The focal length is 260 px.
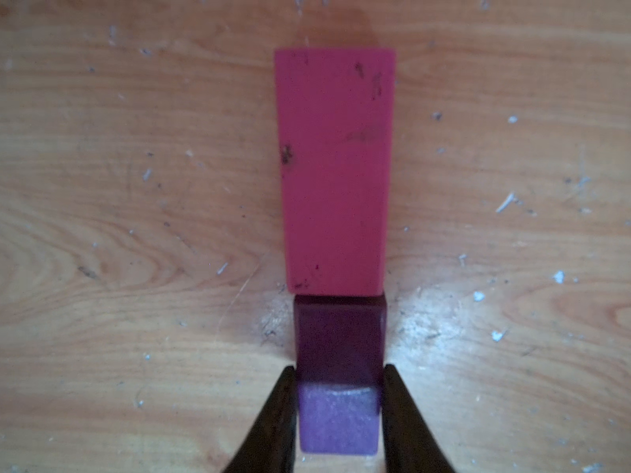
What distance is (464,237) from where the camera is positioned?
0.084 meters

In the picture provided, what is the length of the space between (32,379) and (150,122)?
0.392ft

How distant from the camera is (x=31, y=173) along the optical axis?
9.5 centimetres

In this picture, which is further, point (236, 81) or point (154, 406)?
point (154, 406)

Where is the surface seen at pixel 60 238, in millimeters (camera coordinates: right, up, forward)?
(-89, -1, 102)

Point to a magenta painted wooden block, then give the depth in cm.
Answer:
[335,172], 6.8 cm

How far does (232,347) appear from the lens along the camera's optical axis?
10.8cm

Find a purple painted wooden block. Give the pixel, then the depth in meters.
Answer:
(339, 418), 0.091 meters

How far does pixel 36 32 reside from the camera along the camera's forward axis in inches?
3.21

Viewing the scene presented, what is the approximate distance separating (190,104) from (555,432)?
0.589 feet

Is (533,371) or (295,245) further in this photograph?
(533,371)

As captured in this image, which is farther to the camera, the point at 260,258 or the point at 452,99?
the point at 260,258

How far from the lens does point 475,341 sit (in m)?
0.095

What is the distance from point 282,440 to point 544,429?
0.111 metres

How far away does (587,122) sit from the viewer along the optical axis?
69 millimetres

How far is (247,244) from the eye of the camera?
0.094 metres

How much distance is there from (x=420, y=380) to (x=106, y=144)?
135 mm

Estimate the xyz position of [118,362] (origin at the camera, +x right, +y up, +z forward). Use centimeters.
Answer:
(-7.9, -4.8, 11.7)

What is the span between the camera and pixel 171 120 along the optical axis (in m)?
0.084
